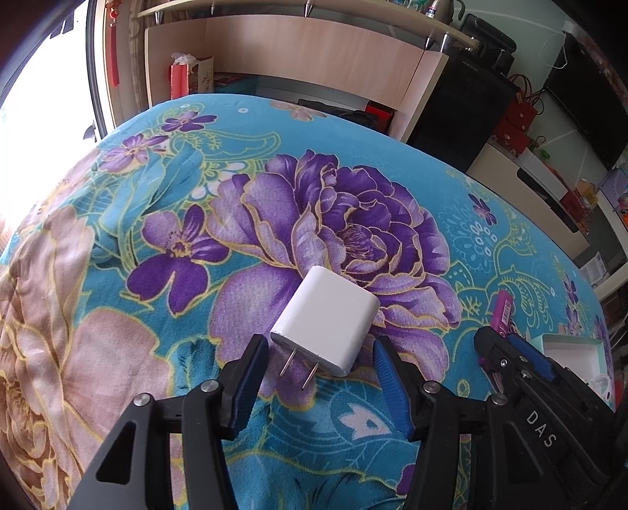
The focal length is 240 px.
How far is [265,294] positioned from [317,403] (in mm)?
66

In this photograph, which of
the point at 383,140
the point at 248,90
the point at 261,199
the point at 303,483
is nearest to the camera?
the point at 303,483

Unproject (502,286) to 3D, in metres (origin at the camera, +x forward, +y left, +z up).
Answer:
(0.186, -0.181, -0.010)

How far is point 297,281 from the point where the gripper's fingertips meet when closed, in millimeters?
36

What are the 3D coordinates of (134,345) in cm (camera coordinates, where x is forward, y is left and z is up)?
(9.7, 9.9, -3.7)

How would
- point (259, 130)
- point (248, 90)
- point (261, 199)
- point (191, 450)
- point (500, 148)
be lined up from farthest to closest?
point (248, 90) → point (500, 148) → point (259, 130) → point (261, 199) → point (191, 450)

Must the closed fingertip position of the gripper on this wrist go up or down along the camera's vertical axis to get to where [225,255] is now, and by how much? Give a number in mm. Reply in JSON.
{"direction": "up", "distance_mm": 48}

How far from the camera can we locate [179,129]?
0.198 meters

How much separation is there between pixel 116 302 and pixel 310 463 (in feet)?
0.450

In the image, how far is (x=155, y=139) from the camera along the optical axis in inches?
7.15

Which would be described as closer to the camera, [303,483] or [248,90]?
[303,483]

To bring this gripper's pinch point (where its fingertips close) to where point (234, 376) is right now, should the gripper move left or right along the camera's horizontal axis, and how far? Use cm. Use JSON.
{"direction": "left", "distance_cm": 3.1}

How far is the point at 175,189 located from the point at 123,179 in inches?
2.49

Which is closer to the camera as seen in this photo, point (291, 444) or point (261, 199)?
point (291, 444)

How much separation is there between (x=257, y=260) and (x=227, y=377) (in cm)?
7.6

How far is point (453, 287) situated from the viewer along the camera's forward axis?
16.9cm

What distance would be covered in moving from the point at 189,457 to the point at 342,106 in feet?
5.231

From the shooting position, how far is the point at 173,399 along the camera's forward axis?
0.069 m

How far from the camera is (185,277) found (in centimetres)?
12.4

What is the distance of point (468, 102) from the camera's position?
70.6cm

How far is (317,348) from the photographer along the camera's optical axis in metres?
0.106

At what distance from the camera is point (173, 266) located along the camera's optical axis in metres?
0.125

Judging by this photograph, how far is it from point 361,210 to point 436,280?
0.081m

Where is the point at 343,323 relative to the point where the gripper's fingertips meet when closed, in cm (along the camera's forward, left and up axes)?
(-1.7, -1.2, 1.3)

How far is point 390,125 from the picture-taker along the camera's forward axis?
1084mm

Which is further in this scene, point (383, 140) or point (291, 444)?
point (383, 140)

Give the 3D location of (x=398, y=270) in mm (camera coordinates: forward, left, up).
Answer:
(167, -58, 5)
